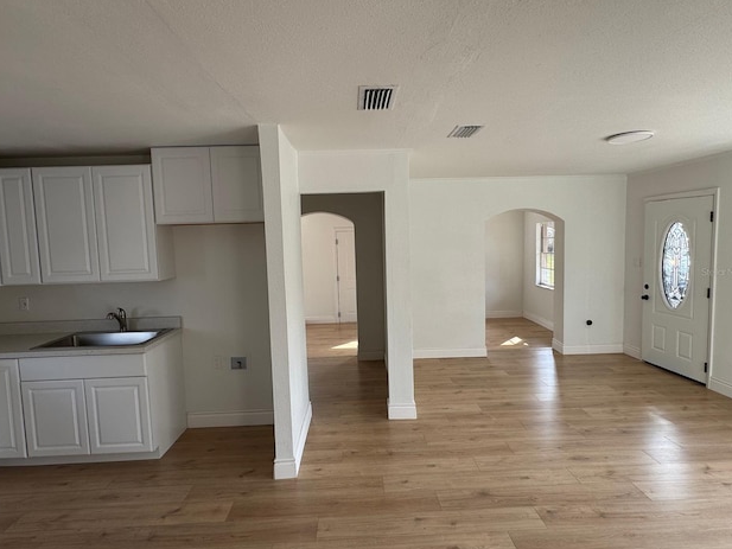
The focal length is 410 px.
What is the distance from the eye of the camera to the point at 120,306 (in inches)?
141

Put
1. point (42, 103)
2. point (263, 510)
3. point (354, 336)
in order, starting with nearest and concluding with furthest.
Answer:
point (42, 103) < point (263, 510) < point (354, 336)

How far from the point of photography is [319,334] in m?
7.72

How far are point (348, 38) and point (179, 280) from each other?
109 inches

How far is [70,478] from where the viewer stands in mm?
2952

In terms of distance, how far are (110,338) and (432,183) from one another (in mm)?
4020

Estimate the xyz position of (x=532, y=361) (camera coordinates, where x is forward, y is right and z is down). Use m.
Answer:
(5.40, 2.21, 1.15)

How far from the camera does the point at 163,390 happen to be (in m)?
3.27

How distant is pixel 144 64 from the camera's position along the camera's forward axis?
5.62 ft

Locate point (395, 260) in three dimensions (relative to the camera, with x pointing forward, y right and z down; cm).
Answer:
(360, 26, -13)

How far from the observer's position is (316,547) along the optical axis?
219 centimetres

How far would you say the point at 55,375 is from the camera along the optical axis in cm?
299

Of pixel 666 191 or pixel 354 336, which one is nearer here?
pixel 666 191

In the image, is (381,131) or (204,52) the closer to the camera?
(204,52)

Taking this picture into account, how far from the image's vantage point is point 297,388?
125 inches

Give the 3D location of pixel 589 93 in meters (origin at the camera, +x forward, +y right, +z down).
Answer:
(2.18, 1.20, -0.98)

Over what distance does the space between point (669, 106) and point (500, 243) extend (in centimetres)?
630

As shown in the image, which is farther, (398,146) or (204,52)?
(398,146)

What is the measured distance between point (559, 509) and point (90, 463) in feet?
11.0

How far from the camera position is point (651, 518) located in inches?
92.4

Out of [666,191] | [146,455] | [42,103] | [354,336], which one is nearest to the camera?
[42,103]

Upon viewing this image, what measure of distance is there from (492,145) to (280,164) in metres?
1.79

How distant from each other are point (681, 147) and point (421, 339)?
3.50m
